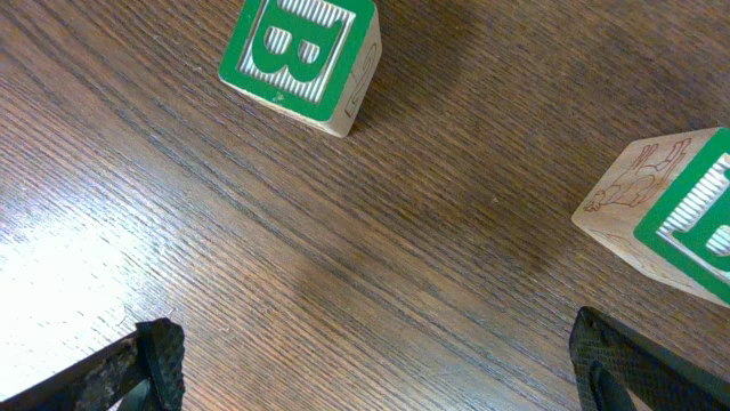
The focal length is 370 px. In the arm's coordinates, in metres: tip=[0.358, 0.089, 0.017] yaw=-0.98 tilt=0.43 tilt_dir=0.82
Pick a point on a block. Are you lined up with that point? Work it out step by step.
Block: pixel (305, 49)
Spot straight below the gripper: (371, 308)
Error right in the image ≈ -0.013 m
Error up in the image ≈ 0.070 m
Image right, in the arm's axes = (cos(yaw), sin(yaw)) = (cos(-0.98), sin(-0.98)) = (0.557, -0.830)
Image up, in the arm's axes = (-sin(yaw), cos(yaw)) = (0.830, 0.557)
Move = error right × image right + error up × image up = -0.013 × (0.557, -0.830) + 0.070 × (0.830, 0.557) = (0.051, 0.050) m
Goal = tip + move = (0.358, 0.089) + (0.051, 0.050) = (0.409, 0.139) m
Length of the move = √(0.051² + 0.050²) = 0.071 m
Lined up (within 0.02 m)? 0.071 ≥ 0.02, so no
